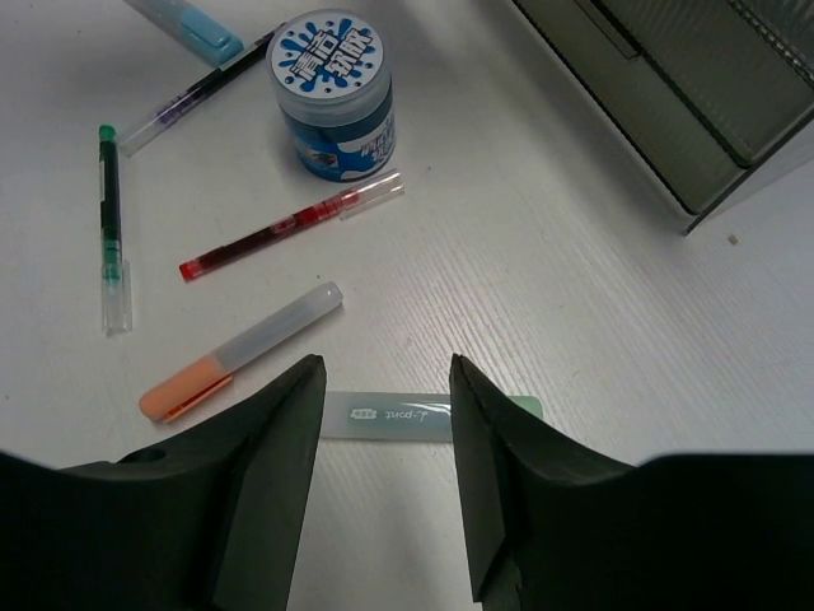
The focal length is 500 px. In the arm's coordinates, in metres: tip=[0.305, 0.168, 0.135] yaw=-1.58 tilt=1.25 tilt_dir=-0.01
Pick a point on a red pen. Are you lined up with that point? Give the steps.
Red pen: at (354, 200)
Going straight down, the gripper lands at: (394, 423)
Offset right in the image ≈ -0.026 m
Offset up in the image ≈ 0.133 m
Image right, in the arm's axes = (cos(yaw), sin(yaw)) = (cos(-1.58), sin(-1.58)) = (-0.009, -1.000)
Image up, in the arm's axes = (-sin(yaw), cos(yaw)) = (1.000, -0.009)
Move = offset right × image right + offset up × image up = -0.026 × (-0.009, -1.000) + 0.133 × (1.000, -0.009) = (0.133, 0.025) m
Goal = tip + move = (0.305, 0.168) + (0.133, 0.025) = (0.438, 0.193) m
Length of the move = √(0.133² + 0.025²) = 0.135 m
Lined up (within 0.02 m)? 0.135 ≥ 0.02, so no
